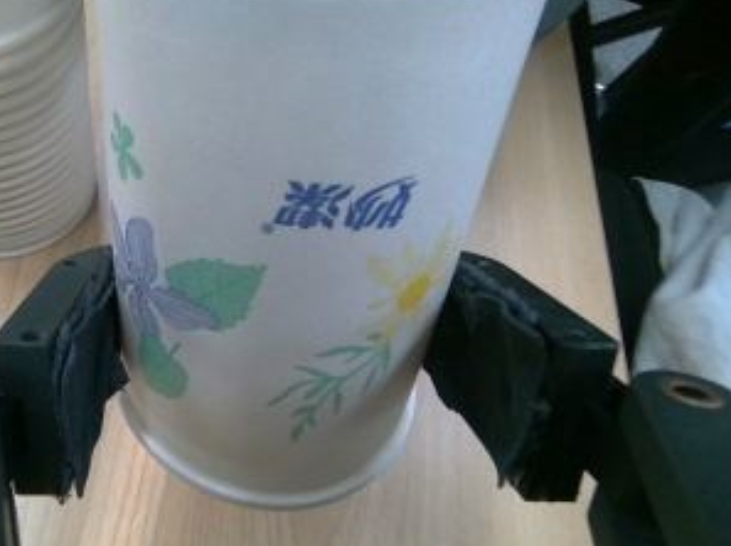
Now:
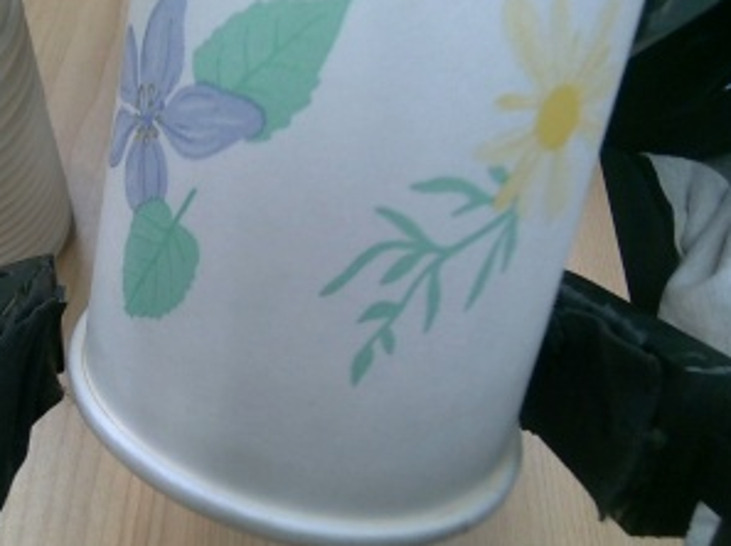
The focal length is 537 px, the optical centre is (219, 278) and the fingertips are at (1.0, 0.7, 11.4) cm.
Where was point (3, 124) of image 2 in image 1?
[49, 84]
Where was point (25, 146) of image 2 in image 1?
[66, 108]
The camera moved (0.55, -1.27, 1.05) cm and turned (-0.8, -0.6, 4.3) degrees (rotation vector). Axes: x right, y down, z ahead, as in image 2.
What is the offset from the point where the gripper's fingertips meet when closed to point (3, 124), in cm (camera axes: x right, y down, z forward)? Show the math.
Same point in image 1: (49, 84)
Lens distortion: small
With the camera's turn undone = (49, 84) rotated by (0.8, 0.6, -4.3) degrees = (40, 89)
Shift in x = 40 - 3 = 37 px
Pixels from centre = 40 - 219 = -179 px
Depth = (focal length * move right - pixels from centre * move ahead) / shift = (537 * 0.55 - (-179) * 1.05) / 37 = (295.35 - (-187.95)) / 37 = 483.3 / 37 = 13.1 cm
Right of the camera = (x - centre x) * depth / focal length = (3 - 219) * 13.1 / 537 = -5.3 cm
Down from the camera = (y - centre y) * depth / focal length = (124 - 278) * 13.1 / 537 = -3.8 cm
Offset = (right, down, depth) - fingertips = (-5.3, -3.8, 13.1) - (1.0, 0.7, 11.4) = (-6.3, -4.5, 1.7) cm
Would closing now pinch that exact spot? no
